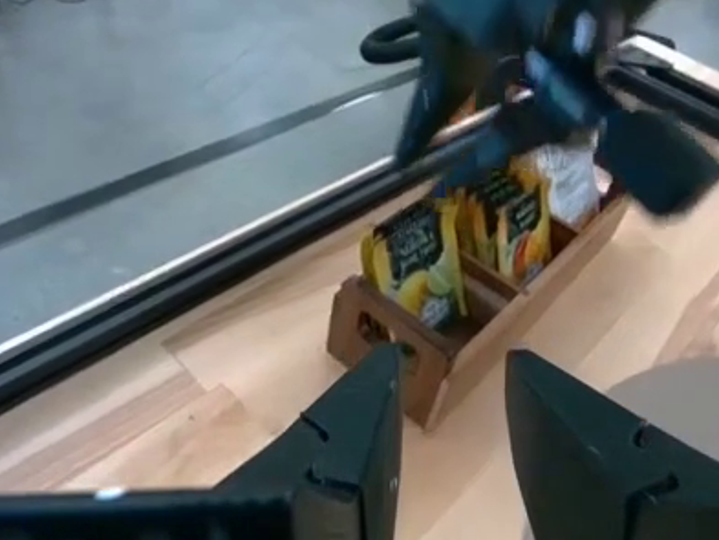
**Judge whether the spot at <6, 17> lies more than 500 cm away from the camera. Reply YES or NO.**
NO

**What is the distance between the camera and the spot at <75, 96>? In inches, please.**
About 79.2 in.

